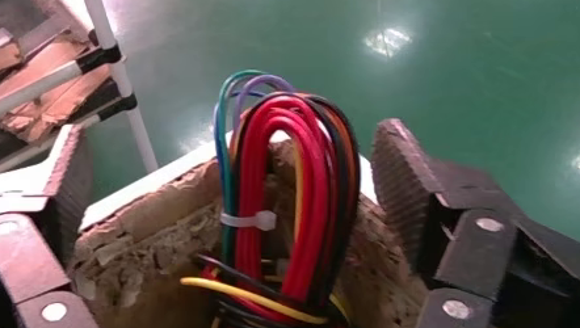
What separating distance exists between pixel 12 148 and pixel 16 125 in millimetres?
41

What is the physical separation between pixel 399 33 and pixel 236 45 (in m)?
0.459

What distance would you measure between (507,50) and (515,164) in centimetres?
39.0

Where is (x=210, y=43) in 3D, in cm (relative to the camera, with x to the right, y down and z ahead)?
(-23.4, -35.2, 165.0)

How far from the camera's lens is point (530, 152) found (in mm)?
1386

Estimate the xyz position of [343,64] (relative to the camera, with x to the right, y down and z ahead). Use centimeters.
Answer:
(13.8, -27.0, 158.5)

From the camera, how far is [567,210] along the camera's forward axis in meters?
1.291

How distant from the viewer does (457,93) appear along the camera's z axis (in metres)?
1.511

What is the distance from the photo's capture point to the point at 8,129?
923mm

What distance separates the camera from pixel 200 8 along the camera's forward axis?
1.756 m

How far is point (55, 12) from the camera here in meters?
1.146

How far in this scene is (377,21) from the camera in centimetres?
170.3

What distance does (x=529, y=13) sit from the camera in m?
1.694

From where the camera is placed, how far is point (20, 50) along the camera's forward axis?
3.492 feet

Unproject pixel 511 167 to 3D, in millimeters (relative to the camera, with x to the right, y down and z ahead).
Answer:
(479, 4, 1365)

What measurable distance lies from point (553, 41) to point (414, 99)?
0.424 m
